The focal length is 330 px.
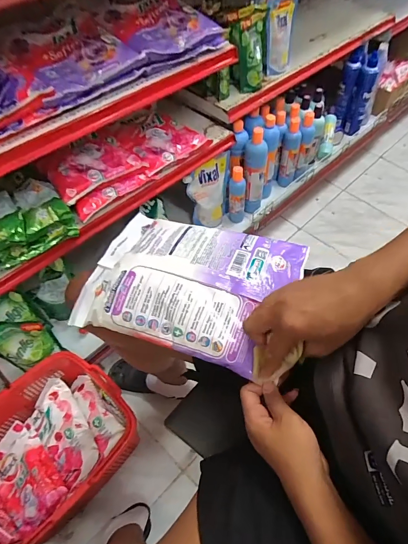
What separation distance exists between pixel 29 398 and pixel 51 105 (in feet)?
2.039

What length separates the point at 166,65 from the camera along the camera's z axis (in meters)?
0.766

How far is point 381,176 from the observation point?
145.1 cm

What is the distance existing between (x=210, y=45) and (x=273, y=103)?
46.5 cm

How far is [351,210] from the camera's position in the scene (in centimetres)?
132.0

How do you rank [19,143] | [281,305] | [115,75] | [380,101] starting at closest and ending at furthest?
[281,305] → [19,143] → [115,75] → [380,101]

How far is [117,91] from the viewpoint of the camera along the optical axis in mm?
732

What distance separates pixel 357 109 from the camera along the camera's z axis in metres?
1.384

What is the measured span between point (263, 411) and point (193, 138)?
0.767 m

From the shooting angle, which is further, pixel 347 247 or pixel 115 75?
pixel 347 247

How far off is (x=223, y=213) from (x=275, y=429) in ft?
3.040

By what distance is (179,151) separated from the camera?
90.3 centimetres

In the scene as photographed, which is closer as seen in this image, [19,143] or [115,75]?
[19,143]

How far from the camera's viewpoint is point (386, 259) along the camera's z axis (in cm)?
32.5

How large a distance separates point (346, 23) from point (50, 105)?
120.2cm

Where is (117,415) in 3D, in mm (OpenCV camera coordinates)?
(-202, 349, 744)

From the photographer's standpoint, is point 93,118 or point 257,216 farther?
point 257,216

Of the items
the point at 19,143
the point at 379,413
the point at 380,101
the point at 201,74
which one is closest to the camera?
the point at 379,413

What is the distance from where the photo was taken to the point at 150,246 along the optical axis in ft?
1.538

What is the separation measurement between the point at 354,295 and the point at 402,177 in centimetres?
141.6

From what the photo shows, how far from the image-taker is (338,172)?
56.11 inches

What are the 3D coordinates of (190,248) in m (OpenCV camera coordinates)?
(-0.014, -0.024, 0.450)

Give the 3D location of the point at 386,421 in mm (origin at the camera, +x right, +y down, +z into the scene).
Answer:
(153, 125, 242)
